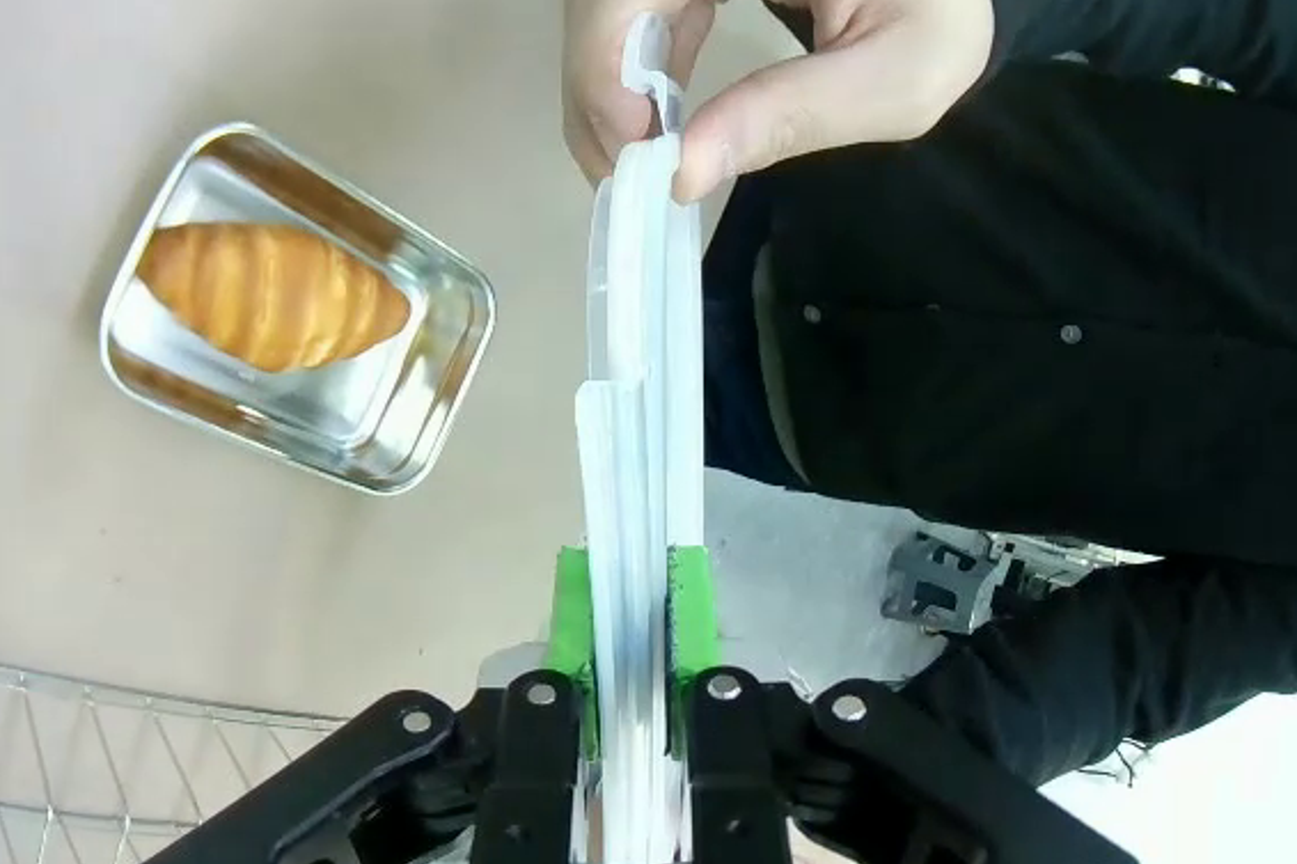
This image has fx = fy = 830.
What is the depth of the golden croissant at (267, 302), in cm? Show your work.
Actual span ≈ 6.8 cm
Edges: (239, 358), (304, 229)
Span in the image = √((304 − 239)² + (358 − 229)²) = 144 px
Distance = focal length × actual span ÷ span in the image = 830 × 6.8 ÷ 144 = 39.2 cm
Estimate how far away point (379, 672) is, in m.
0.484
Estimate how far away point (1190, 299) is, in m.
0.391
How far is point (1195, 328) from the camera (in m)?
0.389
